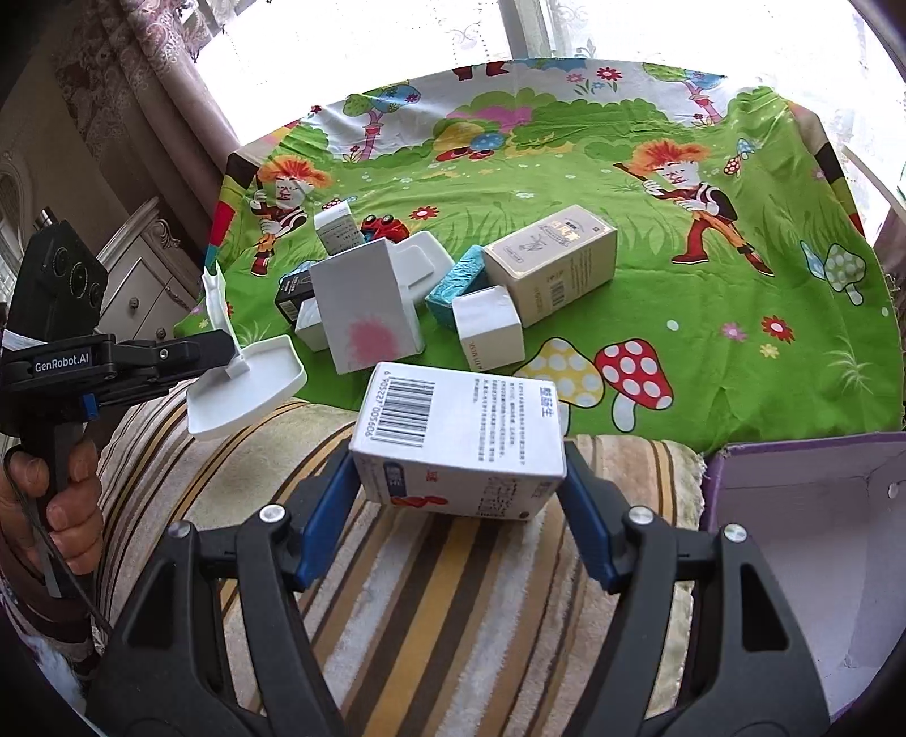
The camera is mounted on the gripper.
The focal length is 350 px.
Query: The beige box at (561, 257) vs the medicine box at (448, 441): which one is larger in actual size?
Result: The beige box
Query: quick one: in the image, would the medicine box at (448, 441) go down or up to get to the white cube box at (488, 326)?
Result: Up
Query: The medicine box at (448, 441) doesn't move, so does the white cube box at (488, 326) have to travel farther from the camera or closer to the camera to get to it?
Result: Closer
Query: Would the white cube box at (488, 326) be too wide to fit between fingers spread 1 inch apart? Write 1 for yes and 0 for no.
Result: 1
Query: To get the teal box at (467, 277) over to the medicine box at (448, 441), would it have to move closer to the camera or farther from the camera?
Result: Closer
